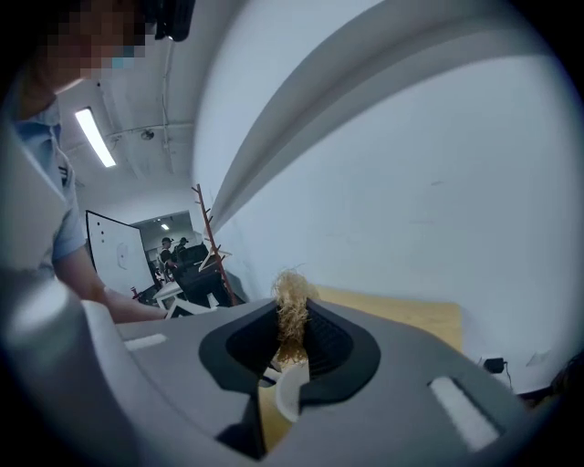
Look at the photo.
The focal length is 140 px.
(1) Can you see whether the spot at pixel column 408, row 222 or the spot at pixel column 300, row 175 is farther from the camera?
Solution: the spot at pixel column 300, row 175
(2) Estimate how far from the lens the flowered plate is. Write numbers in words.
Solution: not in the image
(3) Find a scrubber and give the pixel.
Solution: column 292, row 307
